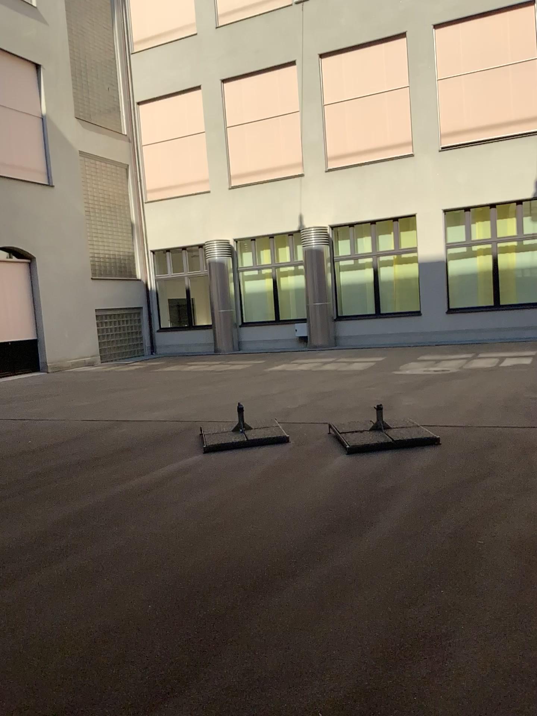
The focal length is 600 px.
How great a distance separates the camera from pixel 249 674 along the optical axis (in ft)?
7.87

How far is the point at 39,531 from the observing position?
4125 mm

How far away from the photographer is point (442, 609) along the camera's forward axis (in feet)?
8.93

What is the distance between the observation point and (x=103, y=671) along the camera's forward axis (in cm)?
251

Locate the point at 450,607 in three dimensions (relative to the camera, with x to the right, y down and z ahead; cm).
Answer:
(83, 115, 274)

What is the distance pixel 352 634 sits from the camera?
8.52ft

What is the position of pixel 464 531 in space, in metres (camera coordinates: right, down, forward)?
(1.15, 1.04, 3.54)

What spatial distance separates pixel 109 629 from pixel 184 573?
59 cm

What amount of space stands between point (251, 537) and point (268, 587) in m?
0.67

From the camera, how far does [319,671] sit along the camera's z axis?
237cm

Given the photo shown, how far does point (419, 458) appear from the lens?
4945 mm

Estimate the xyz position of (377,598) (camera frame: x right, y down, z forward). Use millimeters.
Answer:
(520, 1168, 2879)

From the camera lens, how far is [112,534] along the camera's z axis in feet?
13.0

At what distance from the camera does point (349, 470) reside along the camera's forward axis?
484 centimetres

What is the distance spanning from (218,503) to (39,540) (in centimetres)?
123
